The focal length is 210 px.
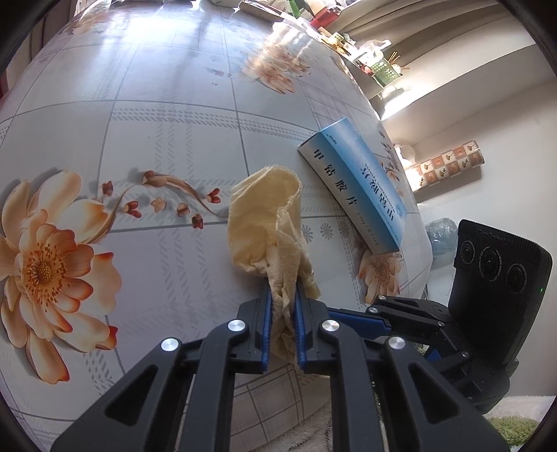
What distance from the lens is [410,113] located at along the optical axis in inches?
39.83

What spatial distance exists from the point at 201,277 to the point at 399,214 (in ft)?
0.63

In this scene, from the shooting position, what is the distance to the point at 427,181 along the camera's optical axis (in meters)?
1.23

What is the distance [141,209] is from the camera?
3.76 inches

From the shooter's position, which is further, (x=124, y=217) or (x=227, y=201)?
(x=227, y=201)

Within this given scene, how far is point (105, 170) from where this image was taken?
8.6 centimetres

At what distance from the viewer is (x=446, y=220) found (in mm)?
1161

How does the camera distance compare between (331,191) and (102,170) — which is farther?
(331,191)

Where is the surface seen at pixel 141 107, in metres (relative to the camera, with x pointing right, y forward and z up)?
(-0.094, 0.105, 0.087)

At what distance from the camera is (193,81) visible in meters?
0.13

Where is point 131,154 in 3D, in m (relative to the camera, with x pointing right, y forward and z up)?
(-0.086, 0.097, 0.047)

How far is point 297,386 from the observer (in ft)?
0.39

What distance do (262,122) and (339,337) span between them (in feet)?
0.55

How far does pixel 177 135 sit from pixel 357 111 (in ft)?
0.99

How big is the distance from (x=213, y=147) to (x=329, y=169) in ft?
0.31

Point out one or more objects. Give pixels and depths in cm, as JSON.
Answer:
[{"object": "cluttered shelf", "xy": [383, 70], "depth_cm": 82.1}, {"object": "flowered table", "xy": [156, 104], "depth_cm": 11.2}, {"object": "crumpled yellow tissue", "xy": [264, 222], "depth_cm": 10.4}, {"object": "blue medicine box", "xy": [354, 187], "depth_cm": 16.8}]

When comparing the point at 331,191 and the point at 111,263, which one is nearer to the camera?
the point at 111,263

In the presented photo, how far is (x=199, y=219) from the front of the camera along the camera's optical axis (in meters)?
0.11
